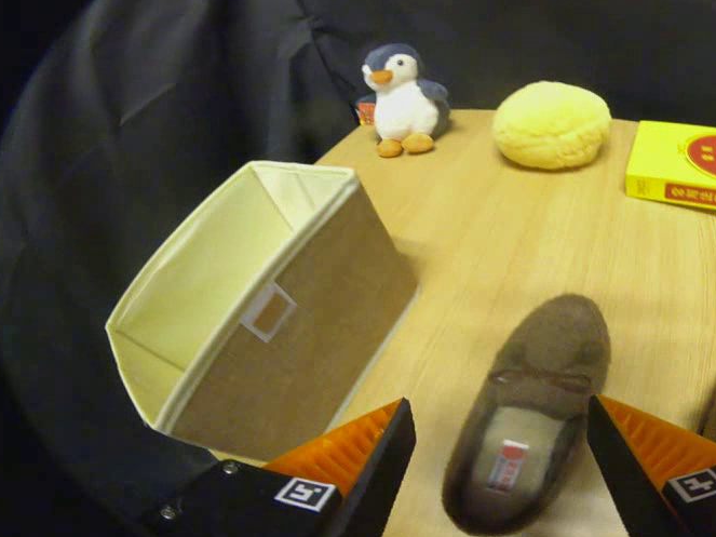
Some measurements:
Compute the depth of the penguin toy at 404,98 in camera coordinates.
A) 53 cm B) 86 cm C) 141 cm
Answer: A
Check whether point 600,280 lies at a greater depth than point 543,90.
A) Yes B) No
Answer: B
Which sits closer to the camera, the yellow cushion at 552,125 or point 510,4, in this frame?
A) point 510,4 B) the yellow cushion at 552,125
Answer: B
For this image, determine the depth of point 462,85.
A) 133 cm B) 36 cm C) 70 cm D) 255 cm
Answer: C
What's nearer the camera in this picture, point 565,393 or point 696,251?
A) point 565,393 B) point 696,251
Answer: A
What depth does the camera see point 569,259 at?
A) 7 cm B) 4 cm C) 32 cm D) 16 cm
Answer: C
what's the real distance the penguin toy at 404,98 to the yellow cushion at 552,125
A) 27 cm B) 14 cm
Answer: A
